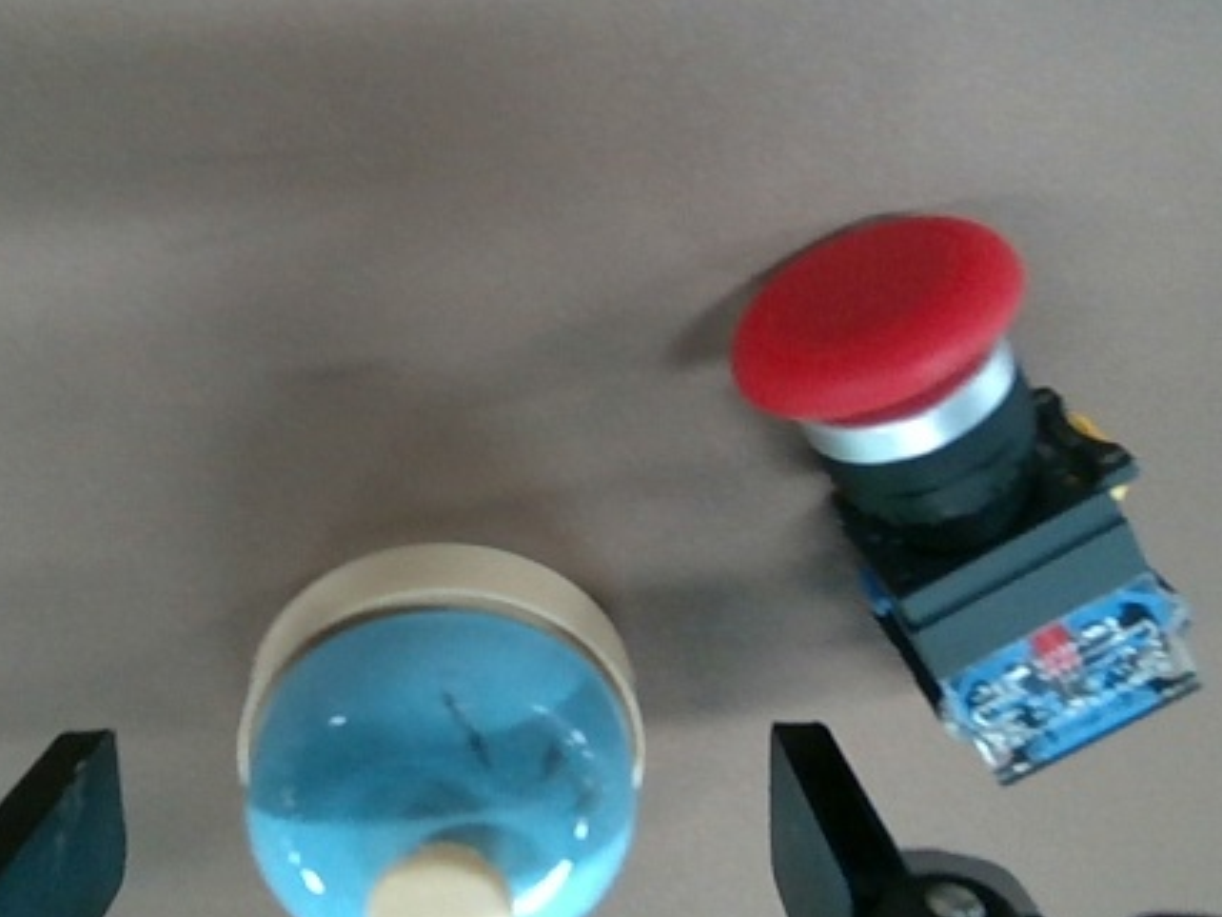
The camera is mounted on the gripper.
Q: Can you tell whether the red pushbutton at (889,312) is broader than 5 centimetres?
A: No.
